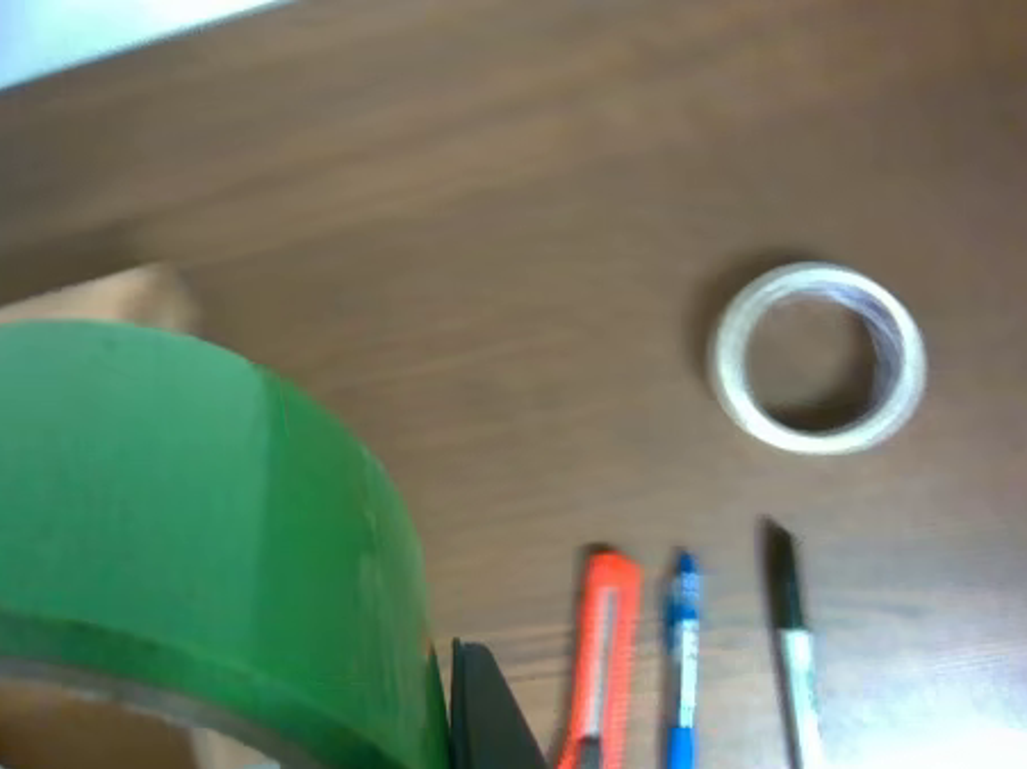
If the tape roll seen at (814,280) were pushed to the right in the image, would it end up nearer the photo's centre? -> no
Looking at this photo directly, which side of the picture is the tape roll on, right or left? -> right
